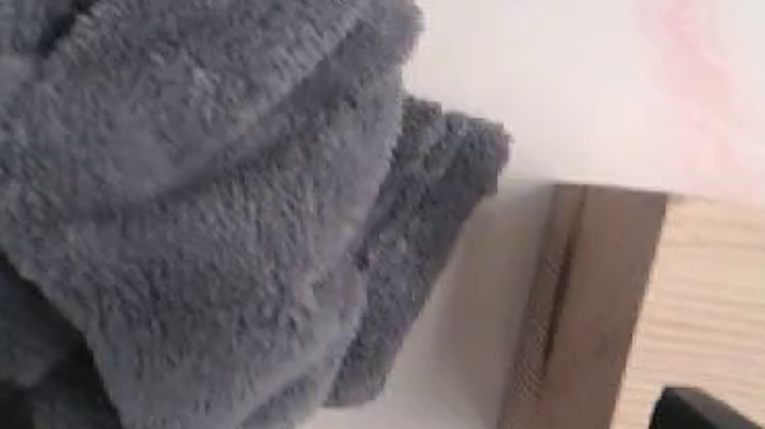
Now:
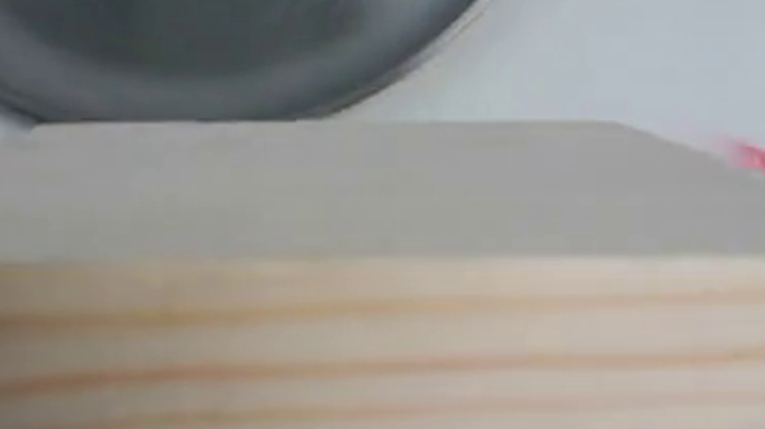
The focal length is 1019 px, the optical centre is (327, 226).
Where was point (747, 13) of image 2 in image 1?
out of view
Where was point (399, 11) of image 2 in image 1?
out of view
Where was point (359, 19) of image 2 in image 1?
out of view
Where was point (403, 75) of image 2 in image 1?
out of view
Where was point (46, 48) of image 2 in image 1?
out of view
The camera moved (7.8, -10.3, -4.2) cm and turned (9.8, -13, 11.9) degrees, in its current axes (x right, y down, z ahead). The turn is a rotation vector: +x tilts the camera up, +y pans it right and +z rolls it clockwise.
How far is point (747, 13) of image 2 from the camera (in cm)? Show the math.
In image 1: out of view, so can't triangulate
Depth ≈ 31.2 cm
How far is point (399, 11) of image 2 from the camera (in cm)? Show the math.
In image 1: out of view, so can't triangulate
Depth ≈ 32.2 cm
